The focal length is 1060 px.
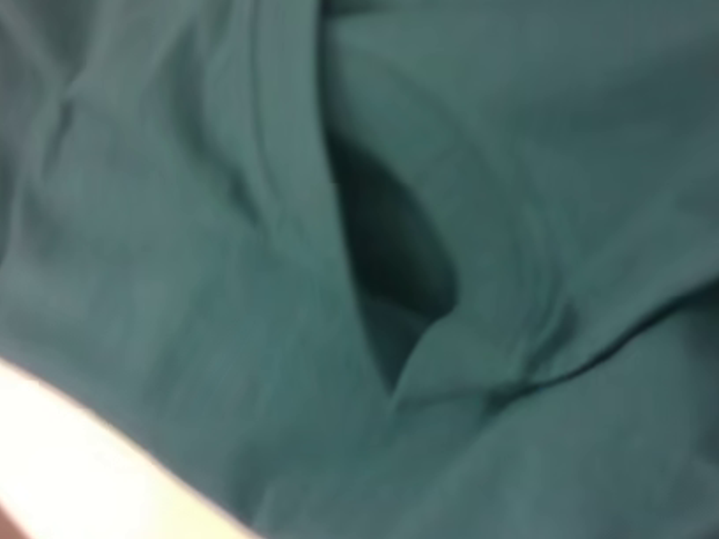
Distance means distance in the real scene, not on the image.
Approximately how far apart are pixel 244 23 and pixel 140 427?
0.131 m

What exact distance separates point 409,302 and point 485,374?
0.037 meters

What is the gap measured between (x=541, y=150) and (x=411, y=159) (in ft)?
0.126

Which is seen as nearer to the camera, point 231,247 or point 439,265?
point 439,265

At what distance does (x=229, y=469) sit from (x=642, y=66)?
0.515ft

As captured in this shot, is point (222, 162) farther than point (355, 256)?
Yes

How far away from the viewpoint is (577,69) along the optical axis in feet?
0.879

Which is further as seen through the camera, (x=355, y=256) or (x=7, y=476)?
(x=7, y=476)

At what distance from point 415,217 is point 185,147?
9.3 centimetres

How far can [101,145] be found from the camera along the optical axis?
37.3 cm

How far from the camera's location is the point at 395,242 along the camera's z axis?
0.298 m

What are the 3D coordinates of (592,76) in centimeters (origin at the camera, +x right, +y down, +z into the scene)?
(5.8, -4.8, 26.6)

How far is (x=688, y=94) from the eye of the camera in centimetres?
25.4

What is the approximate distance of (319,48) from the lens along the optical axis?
1.060ft

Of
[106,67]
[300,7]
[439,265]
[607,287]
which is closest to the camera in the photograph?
[607,287]

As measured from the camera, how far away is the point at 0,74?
1.367 ft

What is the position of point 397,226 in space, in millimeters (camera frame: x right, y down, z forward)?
(11, -12, 298)

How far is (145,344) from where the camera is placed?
33.7cm

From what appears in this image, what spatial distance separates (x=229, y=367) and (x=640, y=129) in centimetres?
13.6

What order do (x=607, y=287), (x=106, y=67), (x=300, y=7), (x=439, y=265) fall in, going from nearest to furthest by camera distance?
(x=607, y=287)
(x=439, y=265)
(x=300, y=7)
(x=106, y=67)

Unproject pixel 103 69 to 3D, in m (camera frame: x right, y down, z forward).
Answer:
(-0.090, -0.070, 0.378)

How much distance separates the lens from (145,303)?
0.343 m

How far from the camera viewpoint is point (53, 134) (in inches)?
15.41
